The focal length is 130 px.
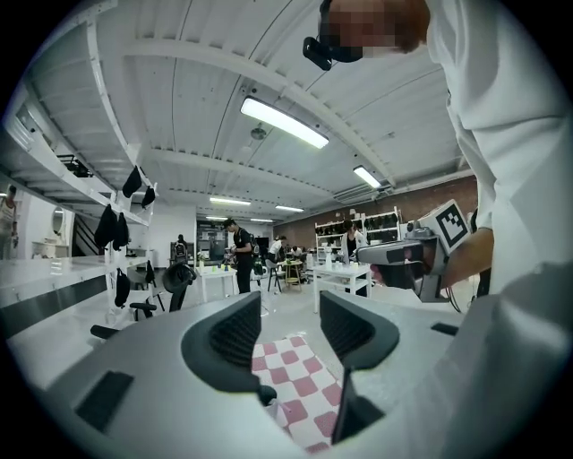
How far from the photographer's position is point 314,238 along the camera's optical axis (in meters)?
5.009

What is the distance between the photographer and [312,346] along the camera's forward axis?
122.5 centimetres

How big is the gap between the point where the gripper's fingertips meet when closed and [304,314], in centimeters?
231.0

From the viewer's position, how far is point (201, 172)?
2.658 m

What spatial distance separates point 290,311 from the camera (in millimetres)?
2067

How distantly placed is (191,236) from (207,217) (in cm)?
84.8

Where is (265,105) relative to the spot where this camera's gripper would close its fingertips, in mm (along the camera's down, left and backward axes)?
(-1240, 233, -916)

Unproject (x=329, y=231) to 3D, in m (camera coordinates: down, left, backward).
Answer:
(0.117, -1.430, -4.689)

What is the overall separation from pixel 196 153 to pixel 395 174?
458.2 centimetres

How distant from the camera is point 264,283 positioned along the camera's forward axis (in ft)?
11.685

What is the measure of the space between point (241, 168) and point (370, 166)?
2796 mm

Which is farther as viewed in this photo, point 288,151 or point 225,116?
point 288,151

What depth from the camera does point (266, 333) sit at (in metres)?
1.497

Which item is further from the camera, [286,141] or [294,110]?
[286,141]

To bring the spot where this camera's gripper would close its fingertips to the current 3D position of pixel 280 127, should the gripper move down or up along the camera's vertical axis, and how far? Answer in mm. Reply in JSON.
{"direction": "up", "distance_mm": 1193}

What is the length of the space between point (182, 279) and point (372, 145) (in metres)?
3.146

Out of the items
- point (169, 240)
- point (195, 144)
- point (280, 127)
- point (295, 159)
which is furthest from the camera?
point (169, 240)

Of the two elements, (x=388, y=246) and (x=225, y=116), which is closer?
(x=388, y=246)

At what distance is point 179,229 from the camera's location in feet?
11.961

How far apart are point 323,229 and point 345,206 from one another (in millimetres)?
1122

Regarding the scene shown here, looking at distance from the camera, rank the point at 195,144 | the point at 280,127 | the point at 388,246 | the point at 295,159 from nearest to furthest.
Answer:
the point at 388,246 → the point at 280,127 → the point at 195,144 → the point at 295,159

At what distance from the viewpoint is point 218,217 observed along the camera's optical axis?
4.436 meters

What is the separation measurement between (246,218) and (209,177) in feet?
6.674

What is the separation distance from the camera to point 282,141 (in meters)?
1.981

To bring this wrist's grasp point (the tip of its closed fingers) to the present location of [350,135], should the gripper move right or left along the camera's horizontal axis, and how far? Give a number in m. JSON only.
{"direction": "right", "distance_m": 0.899}

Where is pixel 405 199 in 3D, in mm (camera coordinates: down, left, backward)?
(-857, -3433, -3225)

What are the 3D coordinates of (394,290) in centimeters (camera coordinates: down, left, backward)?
(137.9, -232.7, -237.9)
